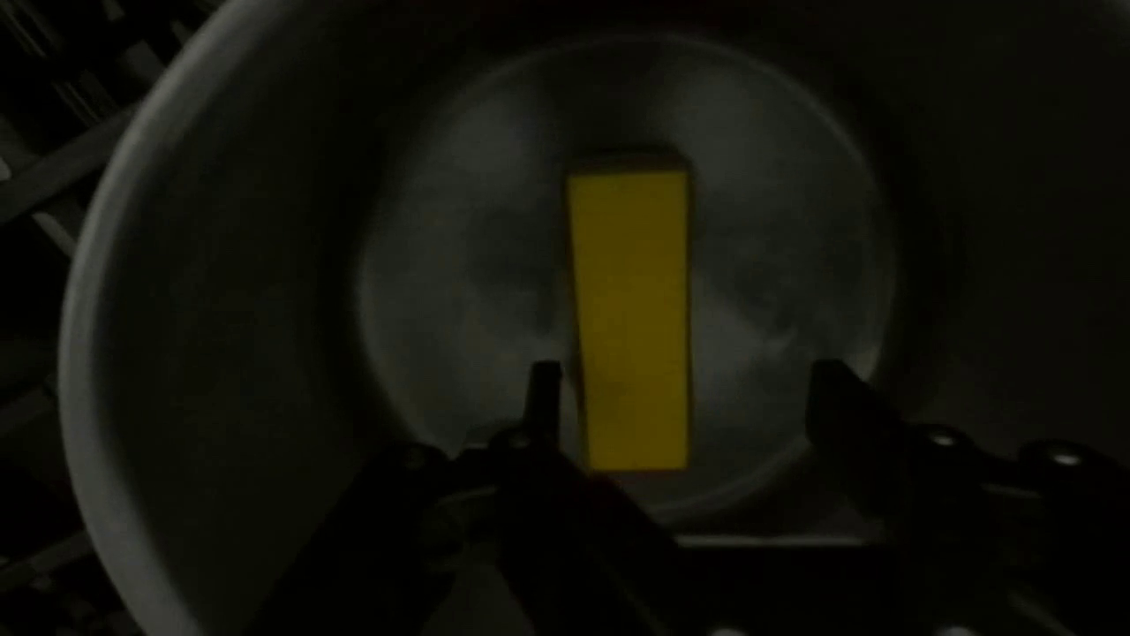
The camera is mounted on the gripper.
the yellow block width estimate	2.8 centimetres
